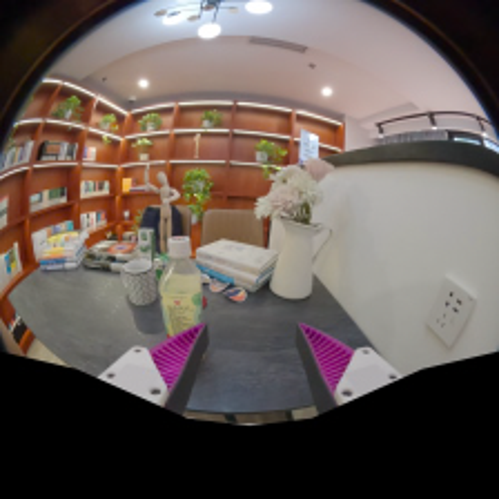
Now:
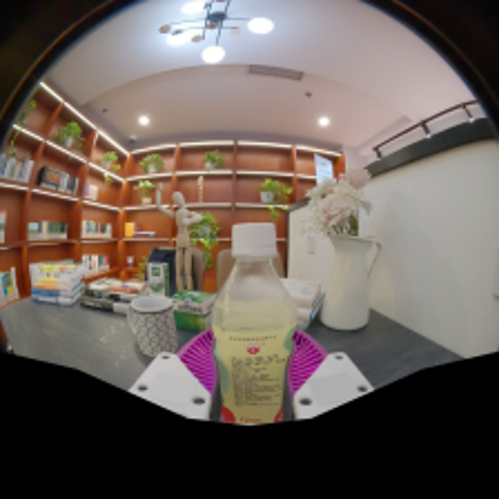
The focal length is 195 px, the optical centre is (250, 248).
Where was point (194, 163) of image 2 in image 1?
[193, 121]
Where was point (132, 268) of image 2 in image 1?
[128, 221]
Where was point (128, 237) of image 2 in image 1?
[125, 192]
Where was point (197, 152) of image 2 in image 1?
[195, 110]
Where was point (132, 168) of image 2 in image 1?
[131, 126]
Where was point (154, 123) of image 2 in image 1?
[153, 85]
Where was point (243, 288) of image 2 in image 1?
[170, 272]
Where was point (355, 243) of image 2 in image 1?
[300, 229]
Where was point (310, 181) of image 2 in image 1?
hidden
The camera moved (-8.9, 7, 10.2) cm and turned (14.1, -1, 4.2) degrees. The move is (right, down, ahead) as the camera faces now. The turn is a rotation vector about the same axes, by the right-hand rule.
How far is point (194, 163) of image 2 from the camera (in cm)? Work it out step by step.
Same point in image 1: (193, 121)
Lens distortion: too large to triangulate
Depth ≈ 246.9 cm
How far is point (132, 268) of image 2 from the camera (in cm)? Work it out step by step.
Same point in image 1: (128, 221)
Lens distortion: too large to triangulate
Depth ≈ 241.5 cm
